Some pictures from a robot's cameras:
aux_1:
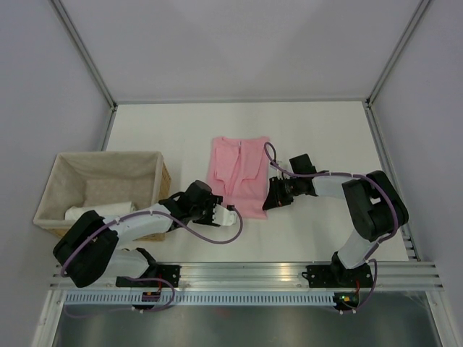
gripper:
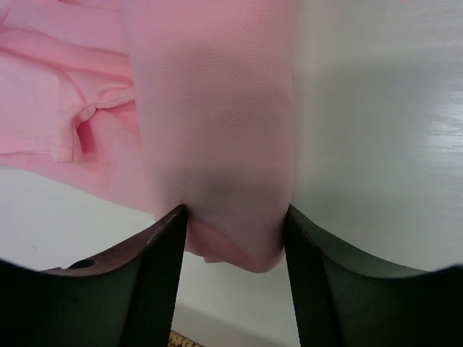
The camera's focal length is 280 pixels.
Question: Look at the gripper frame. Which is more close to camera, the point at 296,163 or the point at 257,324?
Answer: The point at 296,163

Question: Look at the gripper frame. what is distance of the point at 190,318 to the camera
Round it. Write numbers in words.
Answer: Twenty-four centimetres

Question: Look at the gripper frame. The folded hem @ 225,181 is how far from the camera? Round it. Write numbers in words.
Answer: Thirteen centimetres

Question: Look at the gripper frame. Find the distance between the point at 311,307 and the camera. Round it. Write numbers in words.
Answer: Ten centimetres

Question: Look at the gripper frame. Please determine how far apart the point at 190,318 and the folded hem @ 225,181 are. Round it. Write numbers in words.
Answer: Sixteen centimetres

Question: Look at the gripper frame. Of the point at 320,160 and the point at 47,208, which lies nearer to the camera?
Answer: The point at 320,160

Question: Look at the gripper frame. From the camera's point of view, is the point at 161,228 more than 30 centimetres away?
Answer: No

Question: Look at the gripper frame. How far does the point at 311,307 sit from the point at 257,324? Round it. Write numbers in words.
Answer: Twelve centimetres

